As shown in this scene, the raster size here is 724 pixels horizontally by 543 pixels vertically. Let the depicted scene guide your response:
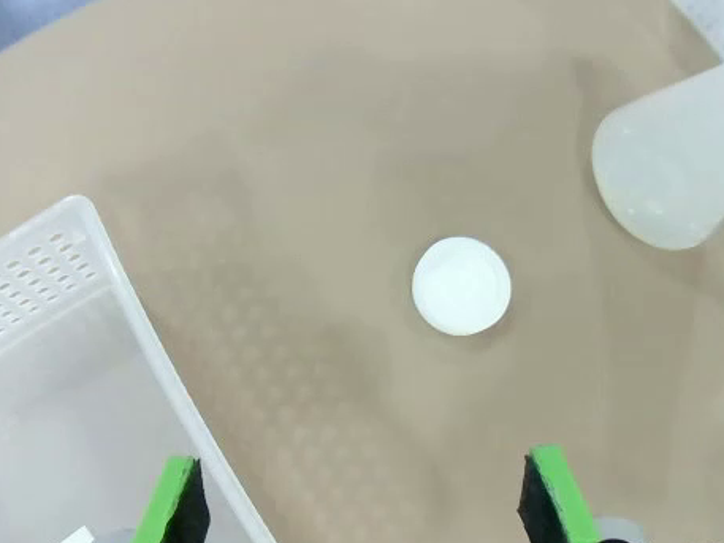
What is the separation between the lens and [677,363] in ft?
1.058

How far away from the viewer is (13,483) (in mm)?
243

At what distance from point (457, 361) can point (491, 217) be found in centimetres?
8.8

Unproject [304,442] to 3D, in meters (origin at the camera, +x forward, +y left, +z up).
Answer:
(0.277, 0.029, -0.085)

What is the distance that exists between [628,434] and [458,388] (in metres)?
0.111

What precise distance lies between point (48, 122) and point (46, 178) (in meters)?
0.039

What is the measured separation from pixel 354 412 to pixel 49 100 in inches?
10.29

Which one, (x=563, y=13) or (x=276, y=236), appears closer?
(x=276, y=236)

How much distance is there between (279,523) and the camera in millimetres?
263

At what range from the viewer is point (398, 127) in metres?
0.337

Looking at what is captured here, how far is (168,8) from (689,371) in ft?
1.355

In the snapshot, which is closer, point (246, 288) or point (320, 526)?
point (320, 526)

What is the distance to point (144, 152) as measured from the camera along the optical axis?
0.308 m

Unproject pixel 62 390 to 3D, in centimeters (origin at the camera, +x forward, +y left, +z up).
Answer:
(26.1, 15.3, -5.9)

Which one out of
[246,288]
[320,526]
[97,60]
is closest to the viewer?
[320,526]

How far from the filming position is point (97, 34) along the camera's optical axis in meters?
0.327

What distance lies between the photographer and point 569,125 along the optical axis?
0.359 metres

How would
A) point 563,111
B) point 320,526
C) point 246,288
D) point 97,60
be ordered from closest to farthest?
point 320,526 < point 246,288 < point 97,60 < point 563,111

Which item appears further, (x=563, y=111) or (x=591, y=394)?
(x=563, y=111)

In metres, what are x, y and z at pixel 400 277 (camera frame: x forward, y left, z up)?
(0.309, -0.020, -0.003)

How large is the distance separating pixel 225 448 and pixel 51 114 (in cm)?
22.4

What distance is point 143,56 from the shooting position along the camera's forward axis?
32.7cm

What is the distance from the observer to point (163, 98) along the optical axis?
32.0 centimetres
